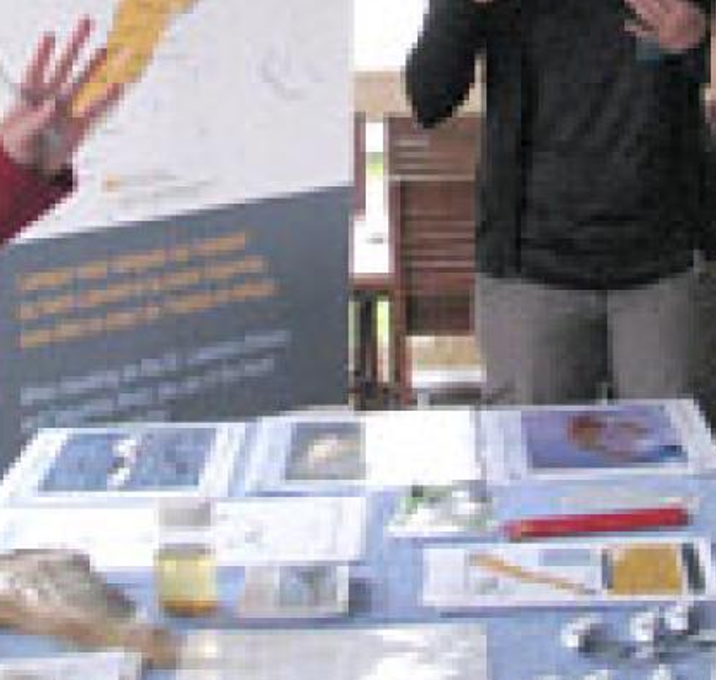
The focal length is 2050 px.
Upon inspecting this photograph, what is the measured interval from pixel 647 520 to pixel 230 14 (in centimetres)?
165

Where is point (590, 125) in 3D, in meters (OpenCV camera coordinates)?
(0.33, -0.31, 2.92)

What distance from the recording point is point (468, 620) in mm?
1907

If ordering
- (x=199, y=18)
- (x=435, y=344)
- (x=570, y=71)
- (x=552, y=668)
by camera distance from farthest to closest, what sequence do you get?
(x=435, y=344) → (x=199, y=18) → (x=570, y=71) → (x=552, y=668)

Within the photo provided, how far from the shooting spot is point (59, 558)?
1.99 metres

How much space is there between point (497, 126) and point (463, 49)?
124mm

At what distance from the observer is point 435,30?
9.72ft

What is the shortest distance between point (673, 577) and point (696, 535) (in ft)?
0.43

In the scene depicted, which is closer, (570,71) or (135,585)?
(135,585)

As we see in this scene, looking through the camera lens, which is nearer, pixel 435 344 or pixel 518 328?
pixel 518 328

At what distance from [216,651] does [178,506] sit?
0.82 ft

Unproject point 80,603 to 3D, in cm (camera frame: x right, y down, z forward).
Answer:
(-26, 24, 193)

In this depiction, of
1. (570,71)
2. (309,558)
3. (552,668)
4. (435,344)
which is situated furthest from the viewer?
(435,344)

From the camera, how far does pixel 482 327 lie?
3034 mm

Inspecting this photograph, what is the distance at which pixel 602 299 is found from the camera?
2.96 meters

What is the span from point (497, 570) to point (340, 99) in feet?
5.84

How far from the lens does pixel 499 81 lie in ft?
9.76

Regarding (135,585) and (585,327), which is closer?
(135,585)

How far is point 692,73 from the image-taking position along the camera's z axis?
9.60 feet

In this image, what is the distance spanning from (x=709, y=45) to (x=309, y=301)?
1095 mm

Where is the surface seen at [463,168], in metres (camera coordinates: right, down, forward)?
(0.27, -0.44, 5.18)

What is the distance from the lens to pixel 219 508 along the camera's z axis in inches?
90.2

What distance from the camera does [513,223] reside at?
116 inches
